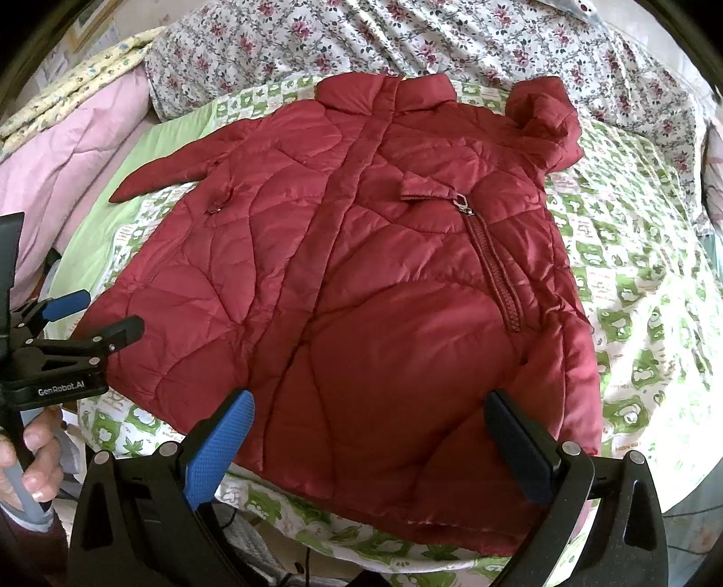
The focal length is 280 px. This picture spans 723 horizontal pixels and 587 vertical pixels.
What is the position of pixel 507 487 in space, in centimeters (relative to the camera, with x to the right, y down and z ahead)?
(5.3, 6.8, 8.0)

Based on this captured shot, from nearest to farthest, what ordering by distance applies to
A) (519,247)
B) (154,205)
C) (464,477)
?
(464,477) → (519,247) → (154,205)

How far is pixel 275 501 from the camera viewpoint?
0.569ft

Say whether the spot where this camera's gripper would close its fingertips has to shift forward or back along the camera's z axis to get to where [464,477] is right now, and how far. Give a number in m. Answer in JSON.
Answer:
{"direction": "back", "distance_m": 0.032}

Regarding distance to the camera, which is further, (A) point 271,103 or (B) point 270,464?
(A) point 271,103

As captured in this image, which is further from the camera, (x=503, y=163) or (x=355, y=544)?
(x=503, y=163)

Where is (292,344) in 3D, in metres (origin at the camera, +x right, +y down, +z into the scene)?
(-0.058, 0.028, 0.210)

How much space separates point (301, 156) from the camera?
0.332 meters

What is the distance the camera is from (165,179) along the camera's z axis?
403 mm

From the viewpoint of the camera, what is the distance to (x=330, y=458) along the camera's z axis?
0.489 feet

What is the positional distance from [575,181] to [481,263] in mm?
278

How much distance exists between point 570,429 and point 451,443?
2.23 inches

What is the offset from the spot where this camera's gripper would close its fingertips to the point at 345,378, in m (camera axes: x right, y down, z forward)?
(-0.014, 0.005, 0.035)

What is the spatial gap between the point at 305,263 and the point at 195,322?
117mm

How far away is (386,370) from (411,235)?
128 millimetres

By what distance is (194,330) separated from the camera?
0.705 feet

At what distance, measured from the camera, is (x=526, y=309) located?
16.3cm

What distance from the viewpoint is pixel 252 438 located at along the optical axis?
17.4 centimetres

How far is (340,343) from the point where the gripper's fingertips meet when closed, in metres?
0.060

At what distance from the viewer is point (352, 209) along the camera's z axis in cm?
27.2

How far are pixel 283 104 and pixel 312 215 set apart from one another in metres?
0.451

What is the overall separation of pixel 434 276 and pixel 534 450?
0.155m

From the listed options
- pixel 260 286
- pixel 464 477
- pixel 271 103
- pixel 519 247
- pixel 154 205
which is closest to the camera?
pixel 464 477

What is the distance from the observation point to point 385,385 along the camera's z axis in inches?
5.70

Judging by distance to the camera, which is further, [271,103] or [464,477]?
[271,103]

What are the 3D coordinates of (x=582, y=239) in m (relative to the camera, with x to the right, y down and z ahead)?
(0.247, -0.080, 0.241)

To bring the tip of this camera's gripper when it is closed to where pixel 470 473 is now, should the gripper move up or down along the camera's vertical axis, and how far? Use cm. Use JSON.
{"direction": "down", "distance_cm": 3.2}
